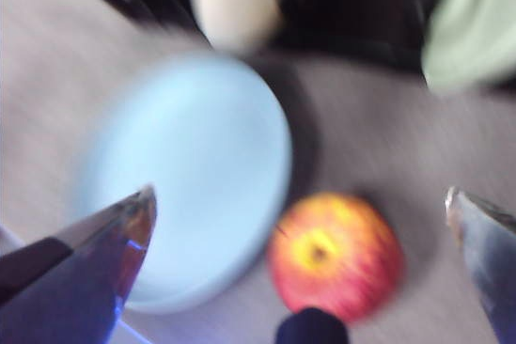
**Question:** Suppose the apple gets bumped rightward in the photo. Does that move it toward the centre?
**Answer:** no

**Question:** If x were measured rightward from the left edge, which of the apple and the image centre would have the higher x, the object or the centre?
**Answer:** the object

